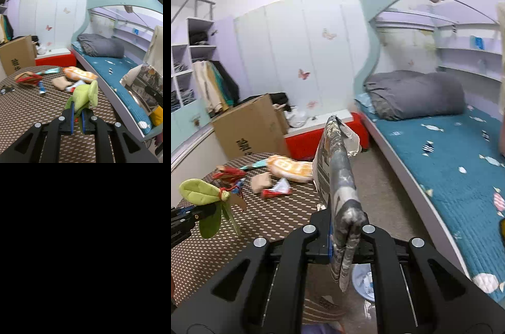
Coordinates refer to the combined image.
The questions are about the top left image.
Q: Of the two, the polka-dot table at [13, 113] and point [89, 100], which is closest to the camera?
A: point [89, 100]
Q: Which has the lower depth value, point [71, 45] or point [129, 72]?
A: point [129, 72]
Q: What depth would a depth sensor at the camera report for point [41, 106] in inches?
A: 7.9 inches
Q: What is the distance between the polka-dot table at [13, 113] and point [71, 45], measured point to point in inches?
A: 65.9 inches
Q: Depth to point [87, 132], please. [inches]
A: 2.3 inches
